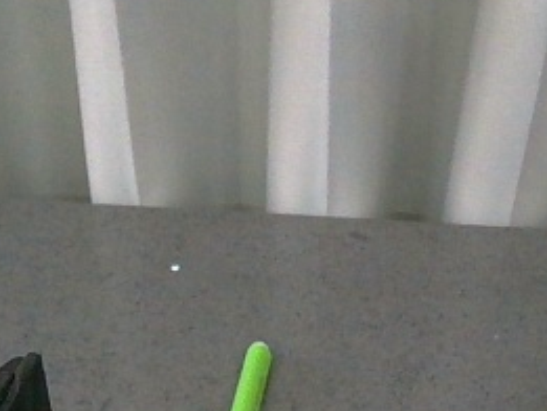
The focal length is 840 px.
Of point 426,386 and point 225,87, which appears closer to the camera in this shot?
point 426,386

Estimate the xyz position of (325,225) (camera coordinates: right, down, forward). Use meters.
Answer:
(0.042, 0.016, 0.662)

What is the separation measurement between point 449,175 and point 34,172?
35.0cm

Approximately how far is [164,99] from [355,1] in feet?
0.536

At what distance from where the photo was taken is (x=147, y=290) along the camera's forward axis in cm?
58.4

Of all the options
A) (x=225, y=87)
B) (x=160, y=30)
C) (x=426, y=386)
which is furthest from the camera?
(x=225, y=87)

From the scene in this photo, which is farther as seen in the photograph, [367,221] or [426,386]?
[367,221]

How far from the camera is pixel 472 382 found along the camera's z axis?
0.506 meters

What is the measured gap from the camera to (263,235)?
647 mm

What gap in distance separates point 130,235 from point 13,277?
0.093 meters

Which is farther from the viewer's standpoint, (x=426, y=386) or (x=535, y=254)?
(x=535, y=254)

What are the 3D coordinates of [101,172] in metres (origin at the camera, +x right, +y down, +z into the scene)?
(-0.136, -0.026, 0.672)

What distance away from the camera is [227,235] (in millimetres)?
646

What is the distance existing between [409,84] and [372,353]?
0.220 metres

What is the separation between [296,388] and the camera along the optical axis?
49.9 cm

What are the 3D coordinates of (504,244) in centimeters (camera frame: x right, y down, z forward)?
(18.0, 3.0, 64.7)

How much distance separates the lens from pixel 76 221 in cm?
66.1

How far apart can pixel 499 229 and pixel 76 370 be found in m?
0.348

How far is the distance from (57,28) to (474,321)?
0.378 m

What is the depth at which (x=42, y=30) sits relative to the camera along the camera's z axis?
0.652 meters

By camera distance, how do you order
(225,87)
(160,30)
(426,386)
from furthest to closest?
1. (225,87)
2. (160,30)
3. (426,386)

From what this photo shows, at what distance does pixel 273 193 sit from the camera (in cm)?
68.2

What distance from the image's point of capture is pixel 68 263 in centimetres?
61.1
